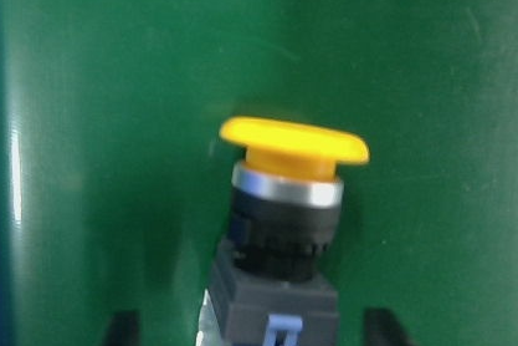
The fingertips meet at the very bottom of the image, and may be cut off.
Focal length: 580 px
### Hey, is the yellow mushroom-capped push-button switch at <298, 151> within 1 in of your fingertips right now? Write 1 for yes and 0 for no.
0

